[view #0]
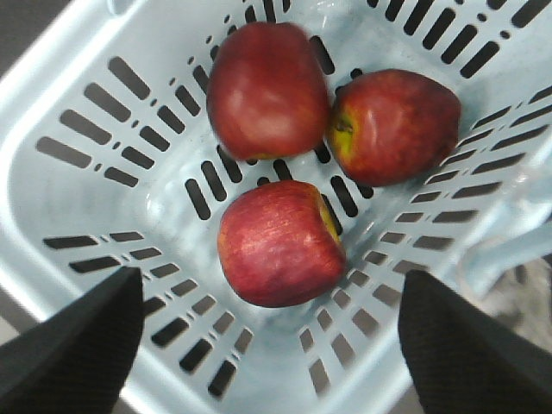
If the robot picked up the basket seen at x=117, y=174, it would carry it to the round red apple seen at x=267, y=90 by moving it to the right in the frame.
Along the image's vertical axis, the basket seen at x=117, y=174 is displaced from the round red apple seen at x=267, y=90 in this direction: down.
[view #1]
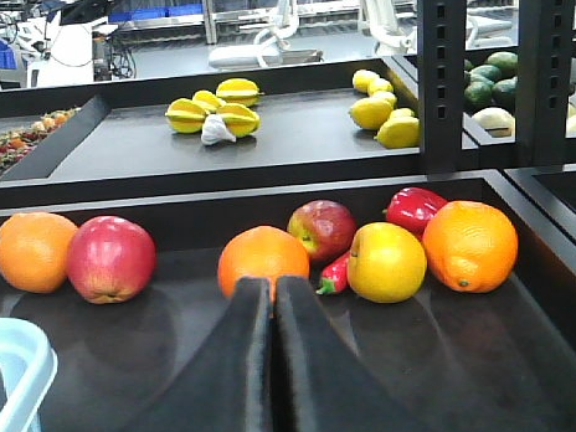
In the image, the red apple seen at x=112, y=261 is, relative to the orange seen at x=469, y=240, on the left.
